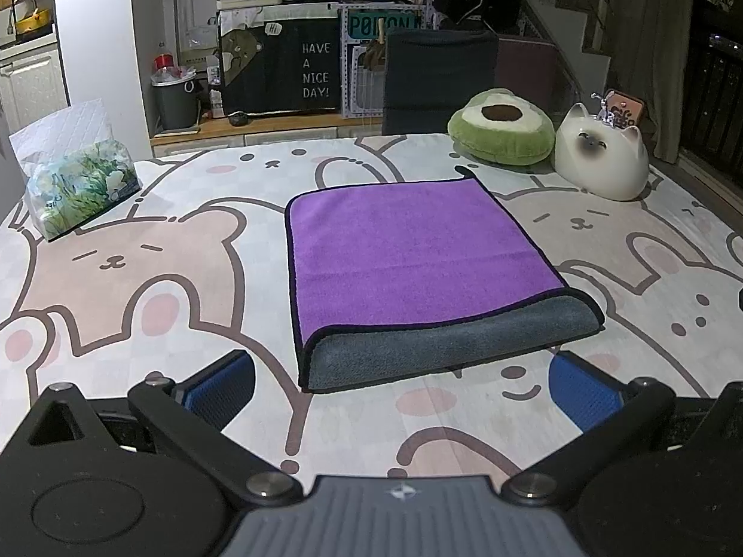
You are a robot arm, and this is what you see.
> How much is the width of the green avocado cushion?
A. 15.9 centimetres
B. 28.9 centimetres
A. 15.9 centimetres
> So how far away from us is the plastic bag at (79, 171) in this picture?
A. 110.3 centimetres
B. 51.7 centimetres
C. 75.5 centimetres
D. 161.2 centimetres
B. 51.7 centimetres
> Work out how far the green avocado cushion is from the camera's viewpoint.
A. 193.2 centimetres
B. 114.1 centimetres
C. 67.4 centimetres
C. 67.4 centimetres
